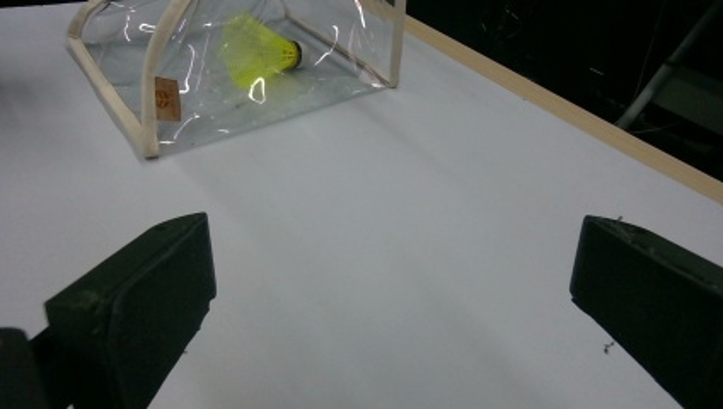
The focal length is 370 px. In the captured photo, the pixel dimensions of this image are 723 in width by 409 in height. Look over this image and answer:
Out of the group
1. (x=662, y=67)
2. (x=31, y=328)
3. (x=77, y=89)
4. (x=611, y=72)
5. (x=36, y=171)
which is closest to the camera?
(x=31, y=328)

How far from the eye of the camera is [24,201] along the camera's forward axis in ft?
0.754

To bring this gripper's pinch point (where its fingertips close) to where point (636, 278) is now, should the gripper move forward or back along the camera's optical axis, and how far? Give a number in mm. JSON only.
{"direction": "back", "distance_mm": 39}

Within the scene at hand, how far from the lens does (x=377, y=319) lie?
0.681 feet

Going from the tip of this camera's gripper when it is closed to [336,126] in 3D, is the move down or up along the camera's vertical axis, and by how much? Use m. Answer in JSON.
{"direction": "up", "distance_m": 0.075}

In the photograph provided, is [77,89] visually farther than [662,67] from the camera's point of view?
No

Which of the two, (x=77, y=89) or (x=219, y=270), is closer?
(x=219, y=270)

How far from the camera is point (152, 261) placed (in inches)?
2.54

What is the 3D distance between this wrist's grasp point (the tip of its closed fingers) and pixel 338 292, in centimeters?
11.5

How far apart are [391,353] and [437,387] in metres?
0.028

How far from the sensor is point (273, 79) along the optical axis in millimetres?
371

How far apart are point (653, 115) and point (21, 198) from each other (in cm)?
187.3

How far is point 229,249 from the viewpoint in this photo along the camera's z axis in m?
0.226

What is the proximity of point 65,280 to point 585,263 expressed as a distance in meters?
0.242

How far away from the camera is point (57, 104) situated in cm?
30.0

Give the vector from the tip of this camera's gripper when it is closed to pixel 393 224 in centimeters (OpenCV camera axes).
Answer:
(1.4, 0.8, 14.6)

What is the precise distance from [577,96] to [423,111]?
5.396 feet

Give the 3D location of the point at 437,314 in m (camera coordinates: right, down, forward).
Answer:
(0.044, 0.064, 0.215)

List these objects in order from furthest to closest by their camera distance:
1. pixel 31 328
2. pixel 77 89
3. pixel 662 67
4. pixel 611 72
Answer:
pixel 611 72 > pixel 662 67 > pixel 77 89 > pixel 31 328

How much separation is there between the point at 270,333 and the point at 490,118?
0.294 m

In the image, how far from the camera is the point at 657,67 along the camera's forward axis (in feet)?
4.717

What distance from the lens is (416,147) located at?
1.061 feet

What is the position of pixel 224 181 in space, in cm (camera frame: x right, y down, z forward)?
(-9.8, -1.6, 26.6)

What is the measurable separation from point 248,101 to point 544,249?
276mm

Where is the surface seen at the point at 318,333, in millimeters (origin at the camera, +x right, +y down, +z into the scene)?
(-23, 69, 198)

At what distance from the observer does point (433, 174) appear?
0.988 feet

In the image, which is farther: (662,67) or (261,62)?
(662,67)
